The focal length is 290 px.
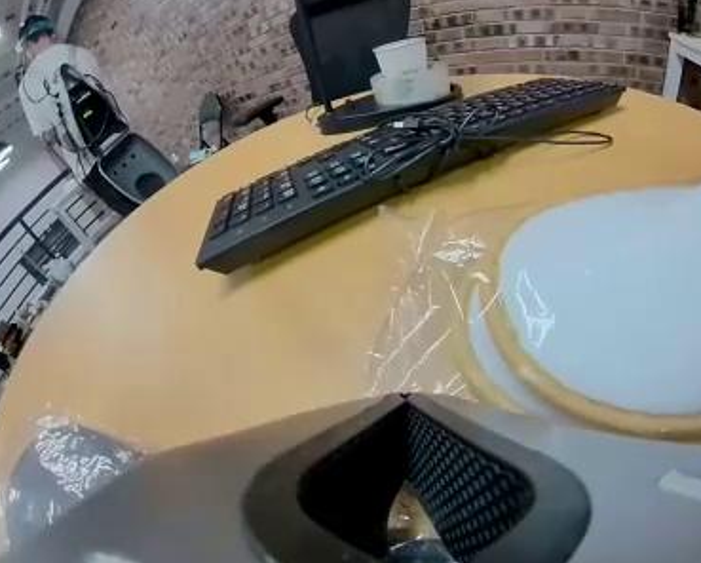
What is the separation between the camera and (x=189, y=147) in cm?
259.1

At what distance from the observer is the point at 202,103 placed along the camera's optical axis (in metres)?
1.95

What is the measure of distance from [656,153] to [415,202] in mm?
227

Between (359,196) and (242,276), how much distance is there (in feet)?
0.35

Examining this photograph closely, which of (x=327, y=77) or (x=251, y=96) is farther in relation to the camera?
(x=251, y=96)

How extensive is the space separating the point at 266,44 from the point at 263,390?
2.04m

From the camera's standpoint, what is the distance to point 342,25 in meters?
0.88

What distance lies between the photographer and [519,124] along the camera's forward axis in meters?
0.19

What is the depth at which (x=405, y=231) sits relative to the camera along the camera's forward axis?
0.19 m

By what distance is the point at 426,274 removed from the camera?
0.511 feet

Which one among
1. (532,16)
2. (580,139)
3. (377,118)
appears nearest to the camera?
(580,139)

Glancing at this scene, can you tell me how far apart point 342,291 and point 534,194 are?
14.8 cm

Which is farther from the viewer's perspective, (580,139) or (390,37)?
(390,37)

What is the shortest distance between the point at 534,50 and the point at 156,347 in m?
1.57

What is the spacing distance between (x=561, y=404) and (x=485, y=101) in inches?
11.22

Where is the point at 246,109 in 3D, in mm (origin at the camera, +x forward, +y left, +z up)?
(1918, 817, 1255)

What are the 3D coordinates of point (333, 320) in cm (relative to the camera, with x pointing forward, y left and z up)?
(15.9, 1.0, -2.1)

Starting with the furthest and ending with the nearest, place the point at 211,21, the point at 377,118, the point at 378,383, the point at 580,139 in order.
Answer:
the point at 211,21
the point at 377,118
the point at 580,139
the point at 378,383

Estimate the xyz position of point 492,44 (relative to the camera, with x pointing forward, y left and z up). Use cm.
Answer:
(94.7, -60.7, 107.7)

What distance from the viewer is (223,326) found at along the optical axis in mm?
190

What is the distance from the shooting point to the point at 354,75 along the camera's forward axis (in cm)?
99.5

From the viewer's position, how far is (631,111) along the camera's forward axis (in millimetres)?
200

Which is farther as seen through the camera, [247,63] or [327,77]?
[247,63]
